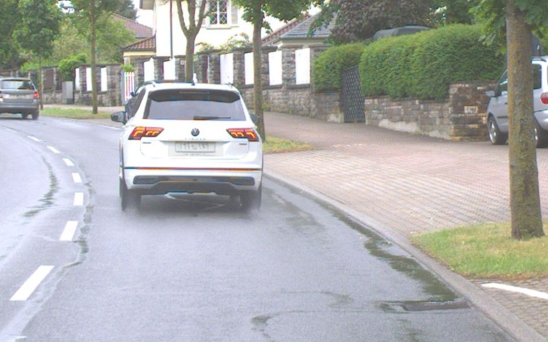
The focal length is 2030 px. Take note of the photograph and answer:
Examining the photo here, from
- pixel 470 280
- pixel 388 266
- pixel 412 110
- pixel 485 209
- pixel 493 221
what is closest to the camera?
pixel 470 280

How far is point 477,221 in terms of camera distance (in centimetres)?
2084

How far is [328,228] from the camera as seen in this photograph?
22092 millimetres

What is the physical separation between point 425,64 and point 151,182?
2418cm

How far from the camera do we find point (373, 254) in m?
18.6

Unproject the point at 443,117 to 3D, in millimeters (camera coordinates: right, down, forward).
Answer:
(3996, -1263, 47901)

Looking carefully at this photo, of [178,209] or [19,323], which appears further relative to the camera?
[178,209]

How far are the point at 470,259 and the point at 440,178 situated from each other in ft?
39.4

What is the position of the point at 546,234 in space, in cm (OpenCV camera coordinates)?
(252, 59, 1874)

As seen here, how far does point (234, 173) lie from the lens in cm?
2508

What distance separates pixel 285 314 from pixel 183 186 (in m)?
11.8

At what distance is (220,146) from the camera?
25.0 metres

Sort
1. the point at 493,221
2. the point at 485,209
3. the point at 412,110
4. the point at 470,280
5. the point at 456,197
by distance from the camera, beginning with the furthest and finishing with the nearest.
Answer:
the point at 412,110 → the point at 456,197 → the point at 485,209 → the point at 493,221 → the point at 470,280

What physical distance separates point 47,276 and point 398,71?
35616 mm

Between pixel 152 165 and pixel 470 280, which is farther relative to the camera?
pixel 152 165

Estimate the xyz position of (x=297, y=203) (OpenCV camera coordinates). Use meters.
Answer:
(0.30, 0.41, 25.87)

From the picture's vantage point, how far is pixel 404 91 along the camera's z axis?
5184 cm

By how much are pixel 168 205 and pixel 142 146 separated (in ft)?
2.82

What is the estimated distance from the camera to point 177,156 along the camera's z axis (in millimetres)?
24975

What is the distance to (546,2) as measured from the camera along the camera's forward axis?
1882 centimetres

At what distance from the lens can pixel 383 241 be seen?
20.2m

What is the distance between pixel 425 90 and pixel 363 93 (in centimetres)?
740

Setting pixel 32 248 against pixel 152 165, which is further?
pixel 152 165
